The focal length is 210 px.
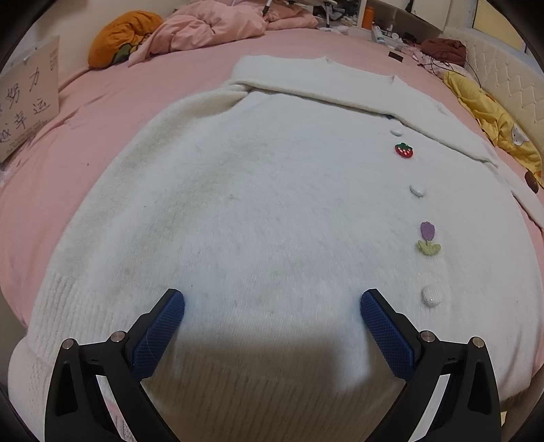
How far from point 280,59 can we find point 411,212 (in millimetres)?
347

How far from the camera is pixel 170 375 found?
0.077 m

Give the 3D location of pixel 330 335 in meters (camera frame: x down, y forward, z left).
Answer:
(0.056, 0.089, -0.029)

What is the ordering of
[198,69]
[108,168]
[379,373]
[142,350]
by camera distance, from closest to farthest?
[142,350] → [379,373] → [108,168] → [198,69]

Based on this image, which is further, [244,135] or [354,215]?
[244,135]

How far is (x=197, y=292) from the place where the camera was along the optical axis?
10.2 cm

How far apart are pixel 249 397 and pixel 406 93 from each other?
0.452 meters

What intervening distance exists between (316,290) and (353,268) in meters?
0.024

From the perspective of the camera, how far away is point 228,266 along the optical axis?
0.108 meters

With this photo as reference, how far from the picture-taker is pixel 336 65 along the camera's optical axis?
316 millimetres

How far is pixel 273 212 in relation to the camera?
12.0cm

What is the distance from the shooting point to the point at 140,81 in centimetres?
27.7

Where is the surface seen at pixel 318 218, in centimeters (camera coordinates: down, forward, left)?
(-0.1, 12.0, -2.7)

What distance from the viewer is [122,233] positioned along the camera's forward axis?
113 millimetres

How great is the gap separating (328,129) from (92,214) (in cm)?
21.4

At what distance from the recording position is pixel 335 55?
40.6 cm

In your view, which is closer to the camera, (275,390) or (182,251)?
(275,390)

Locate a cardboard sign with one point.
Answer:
(26, 98)
